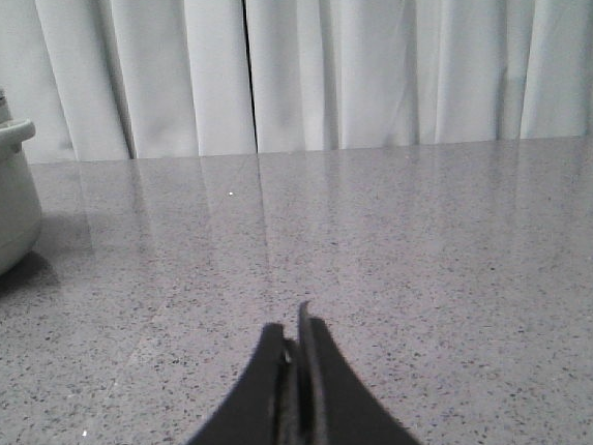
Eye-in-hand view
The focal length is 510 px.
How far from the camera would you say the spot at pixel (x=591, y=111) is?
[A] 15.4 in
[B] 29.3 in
B

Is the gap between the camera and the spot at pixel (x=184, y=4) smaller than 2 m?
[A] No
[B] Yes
B

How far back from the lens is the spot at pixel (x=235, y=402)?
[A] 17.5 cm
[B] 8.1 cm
B

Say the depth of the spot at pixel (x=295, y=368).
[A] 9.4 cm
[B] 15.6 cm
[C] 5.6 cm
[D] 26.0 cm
A

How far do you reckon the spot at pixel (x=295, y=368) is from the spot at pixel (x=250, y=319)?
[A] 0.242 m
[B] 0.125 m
A

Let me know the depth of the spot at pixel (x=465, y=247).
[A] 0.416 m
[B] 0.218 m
A

